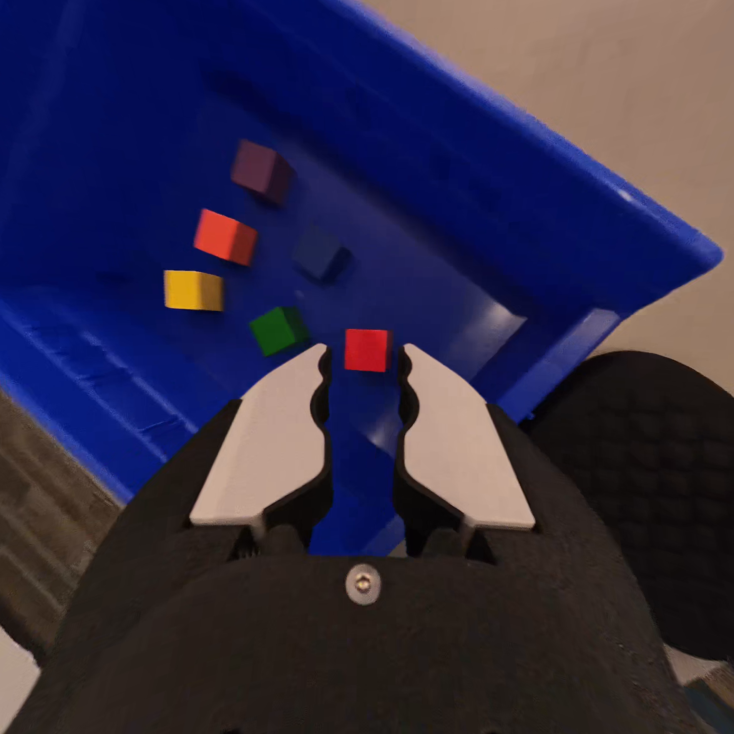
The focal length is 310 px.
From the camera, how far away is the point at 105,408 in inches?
6.75

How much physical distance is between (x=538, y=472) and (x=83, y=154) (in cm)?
27.5

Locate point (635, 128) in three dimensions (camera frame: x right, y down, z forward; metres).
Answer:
(0.143, -0.127, 0.165)

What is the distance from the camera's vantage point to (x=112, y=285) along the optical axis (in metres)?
0.248

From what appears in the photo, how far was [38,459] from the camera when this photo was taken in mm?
1377

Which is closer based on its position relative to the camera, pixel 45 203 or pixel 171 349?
pixel 45 203

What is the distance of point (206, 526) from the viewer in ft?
0.200

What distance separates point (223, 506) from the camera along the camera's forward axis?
64mm

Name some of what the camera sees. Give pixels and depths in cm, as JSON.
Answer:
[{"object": "blue bin", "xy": [437, 158], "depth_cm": 13.0}]

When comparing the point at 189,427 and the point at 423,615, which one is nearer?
the point at 423,615

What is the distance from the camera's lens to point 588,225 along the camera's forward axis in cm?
10.4

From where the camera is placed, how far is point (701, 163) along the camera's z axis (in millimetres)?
161

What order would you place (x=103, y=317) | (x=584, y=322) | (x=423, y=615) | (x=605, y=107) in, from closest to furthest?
(x=423, y=615)
(x=584, y=322)
(x=605, y=107)
(x=103, y=317)

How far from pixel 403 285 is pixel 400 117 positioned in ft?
0.300

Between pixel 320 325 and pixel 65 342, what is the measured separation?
0.154 m

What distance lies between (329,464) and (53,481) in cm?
195.5

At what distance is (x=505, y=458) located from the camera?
7.7 cm

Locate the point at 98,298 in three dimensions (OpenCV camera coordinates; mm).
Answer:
(-206, -53, 238)
